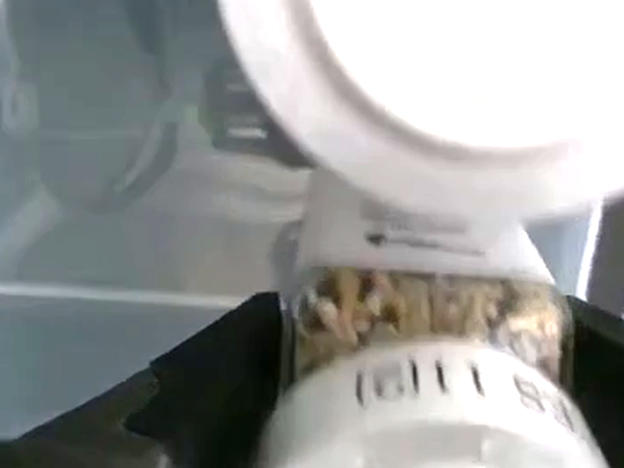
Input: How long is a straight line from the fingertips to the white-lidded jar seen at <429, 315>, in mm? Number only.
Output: 31
